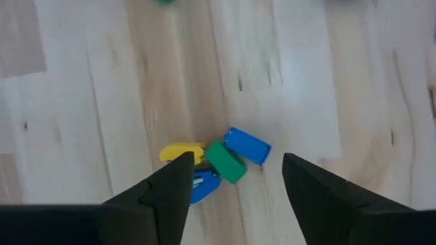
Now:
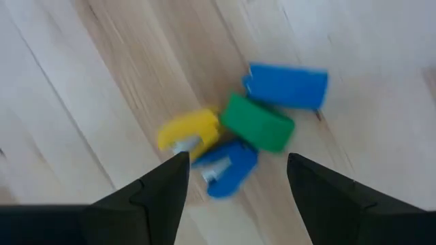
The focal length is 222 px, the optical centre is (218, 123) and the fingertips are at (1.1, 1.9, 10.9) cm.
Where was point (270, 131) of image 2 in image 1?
[231, 169]
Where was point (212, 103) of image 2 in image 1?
[201, 142]
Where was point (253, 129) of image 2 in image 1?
[222, 165]
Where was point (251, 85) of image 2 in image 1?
[228, 138]
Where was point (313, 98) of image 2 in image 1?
[260, 157]
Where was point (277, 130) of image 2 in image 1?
[236, 169]
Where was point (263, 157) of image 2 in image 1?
[223, 184]
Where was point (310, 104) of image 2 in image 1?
[258, 160]
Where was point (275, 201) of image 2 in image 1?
[221, 217]
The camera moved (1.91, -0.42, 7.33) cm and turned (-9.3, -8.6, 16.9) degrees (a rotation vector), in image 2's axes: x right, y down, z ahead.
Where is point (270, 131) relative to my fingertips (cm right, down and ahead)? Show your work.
Match in image 1: (231, 169)
Lens distortion: small
With the camera's turn undone = (231, 169) rotated by (9.3, 8.6, -16.9) degrees = (272, 123)
Disparity in y = 123 - 131 = -8 px, too small to triangulate
Depth ≈ 10.7 cm
Right of the camera = (x - centre x) · depth / focal length = (270 - 218) · 10.7 / 222 = 2.5 cm
Down from the camera = (y - centre y) · depth / focal length = (131 - 123) · 10.7 / 222 = 0.4 cm
Offset = (right, down, depth) - fingertips = (2.5, 0.4, 10.7) - (1.1, 1.9, 10.9) = (1.4, -1.5, -0.2) cm
Is that point where the fingertips would close? maybe
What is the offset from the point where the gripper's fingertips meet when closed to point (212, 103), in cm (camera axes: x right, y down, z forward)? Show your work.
Match in image 1: (201, 142)
Lens distortion: small
With the camera's turn undone = (201, 142) rotated by (9.3, 8.6, -16.9) degrees = (235, 106)
Disparity in x = 235 - 212 = 23 px
Pixels from centre = 235 - 218 = 17 px
Depth = (focal length · move right - pixels from centre · move ahead) / disparity = (222 · 1.91 - 17 · 7.33) / 23 = (424.02 - 124.61) / 23 = 299.41 / 23 = 13.0 cm
Right of the camera = (x - centre x) · depth / focal length = (212 - 218) · 13.0 / 222 = -0.4 cm
Down from the camera = (y - centre y) · depth / focal length = (103 - 123) · 13.0 / 222 = -1.2 cm
Offset = (right, down, depth) - fingertips = (-0.4, -1.2, 13.0) - (1.1, 1.9, 10.9) = (-1.5, -3.1, 2.1) cm
Is that point where the fingertips would close? no
